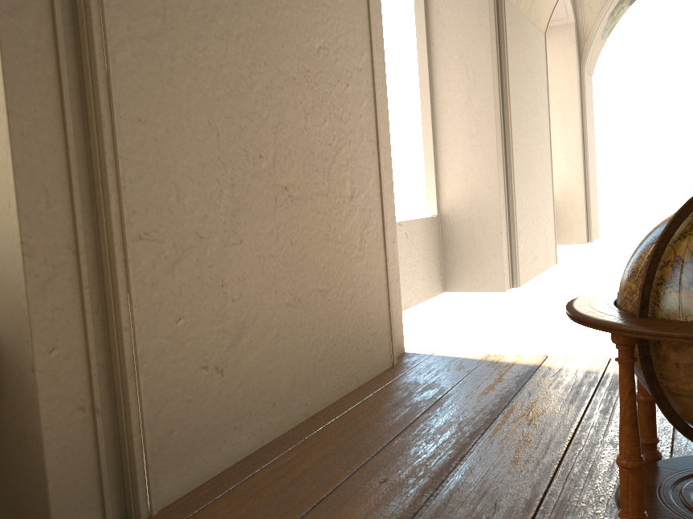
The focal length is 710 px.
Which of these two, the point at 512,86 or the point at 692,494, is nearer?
the point at 692,494

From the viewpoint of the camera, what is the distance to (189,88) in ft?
12.5

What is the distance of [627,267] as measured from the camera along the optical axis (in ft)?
8.63

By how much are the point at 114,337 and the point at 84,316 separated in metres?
0.18

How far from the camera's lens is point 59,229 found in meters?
3.12

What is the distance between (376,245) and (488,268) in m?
4.59

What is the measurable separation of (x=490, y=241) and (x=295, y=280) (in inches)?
231

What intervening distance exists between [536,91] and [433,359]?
7282 mm

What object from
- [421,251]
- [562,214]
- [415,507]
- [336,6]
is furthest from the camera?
[562,214]

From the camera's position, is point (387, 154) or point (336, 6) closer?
point (336, 6)

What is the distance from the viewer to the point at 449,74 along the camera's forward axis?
1009 centimetres

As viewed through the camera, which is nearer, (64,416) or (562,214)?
(64,416)

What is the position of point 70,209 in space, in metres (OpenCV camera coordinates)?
(-1.23, -0.22, 3.18)

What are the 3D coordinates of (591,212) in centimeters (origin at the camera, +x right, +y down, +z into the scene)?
(605, -115, 1754)

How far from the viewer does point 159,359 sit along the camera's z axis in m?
3.54

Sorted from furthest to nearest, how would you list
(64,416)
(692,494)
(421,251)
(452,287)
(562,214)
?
(562,214) > (452,287) > (421,251) > (64,416) > (692,494)

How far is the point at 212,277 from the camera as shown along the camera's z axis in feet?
12.9

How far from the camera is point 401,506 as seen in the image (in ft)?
11.0

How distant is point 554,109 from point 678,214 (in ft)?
51.0

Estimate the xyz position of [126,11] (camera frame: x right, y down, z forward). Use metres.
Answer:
(-1.05, -1.18, 3.40)

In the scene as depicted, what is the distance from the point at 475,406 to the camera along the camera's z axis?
481 centimetres

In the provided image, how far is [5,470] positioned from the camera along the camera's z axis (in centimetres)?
314

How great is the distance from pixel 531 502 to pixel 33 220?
253 centimetres
